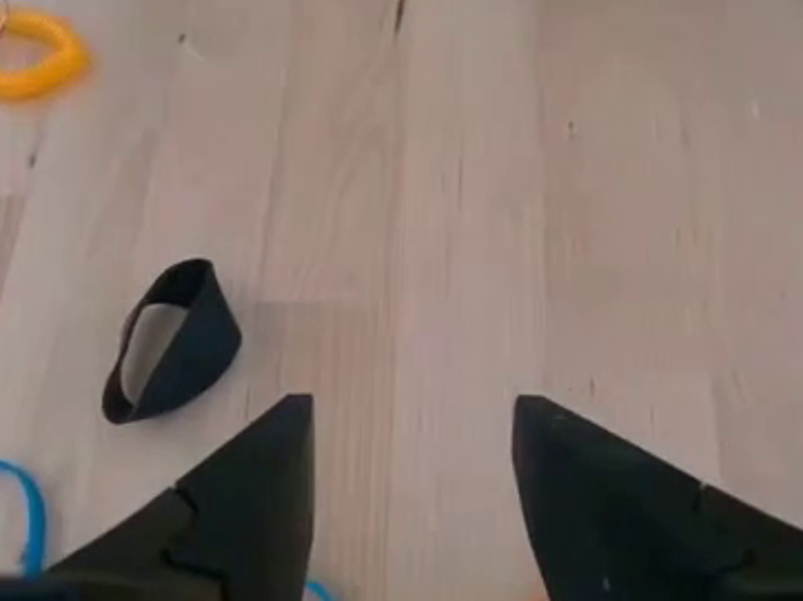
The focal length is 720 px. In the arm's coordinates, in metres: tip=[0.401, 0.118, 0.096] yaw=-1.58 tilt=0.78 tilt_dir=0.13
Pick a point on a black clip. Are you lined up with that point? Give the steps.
Black clip: at (171, 342)
Going straight down, the gripper lands at: (447, 517)
Error right in the picture ~ -0.079 m
Error up in the picture ~ 0.049 m
Picture right, in the arm's axes = (cos(yaw), sin(yaw)) = (cos(-1.58), sin(-1.58)) = (-0.009, -1.000)
Picture up, in the arm's axes = (-sin(yaw), cos(yaw)) = (1.000, -0.009)
Move = error right * picture right + error up * picture up = -0.079 * (-0.009, -1.000) + 0.049 * (1.000, -0.009) = (0.050, 0.079) m
Target = tip + move = (0.401, 0.118) + (0.050, 0.079) = (0.451, 0.197) m
Distance to move = sqrt(0.050**2 + 0.079**2) = 0.093 m
Lined up (within 0.02 m)? 0.093 >= 0.02, so no
